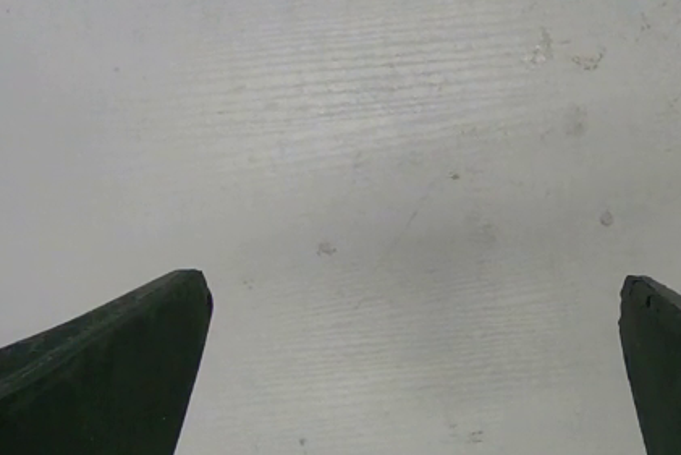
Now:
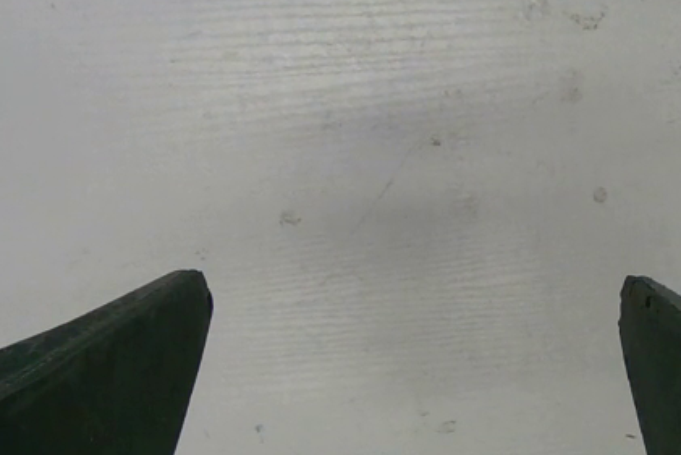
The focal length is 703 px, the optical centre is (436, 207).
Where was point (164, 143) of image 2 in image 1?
[213, 185]
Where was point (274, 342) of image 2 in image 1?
[314, 361]
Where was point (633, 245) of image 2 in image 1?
[639, 263]
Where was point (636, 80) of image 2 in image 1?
[634, 113]
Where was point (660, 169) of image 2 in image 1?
[661, 193]
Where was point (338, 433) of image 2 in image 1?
[375, 444]
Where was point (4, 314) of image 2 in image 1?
hidden
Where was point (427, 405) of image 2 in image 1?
[455, 417]
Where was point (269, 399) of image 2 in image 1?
[311, 414]
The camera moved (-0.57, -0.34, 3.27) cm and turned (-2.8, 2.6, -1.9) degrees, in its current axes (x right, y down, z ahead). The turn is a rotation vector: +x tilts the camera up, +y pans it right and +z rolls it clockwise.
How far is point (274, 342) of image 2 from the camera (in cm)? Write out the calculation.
In image 1: (314, 361)
Lens distortion: small
Corrected for the turn = (314, 361) rotated by (2.8, -2.6, 1.9) degrees = (278, 322)
Shift in y = 322 - 342 = -20 px
Pixels from centre = 322 - 207 = 115 px
Depth = (focal length * move down - pixels from centre * move ahead) / shift = (703 * (-0.34) - 115 * 3.27) / (-20) = (-239.02 - 376.05) / (-20) = -615.07 / (-20) = 30.8 cm
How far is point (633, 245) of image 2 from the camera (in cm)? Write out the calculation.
In image 1: (639, 263)
Lens distortion: small
Corrected for the turn = (639, 263) rotated by (2.8, -2.6, 1.9) degrees = (603, 234)
Shift in x = 603 - 633 = -30 px
Pixels from centre = 603 - 436 = 167 px
Depth = (focal length * move right - pixels from centre * move ahead) / shift = (703 * (-0.57) - 167 * 3.27) / (-30) = (-400.71 - 546.09) / (-30) = -946.8 / (-30) = 31.6 cm
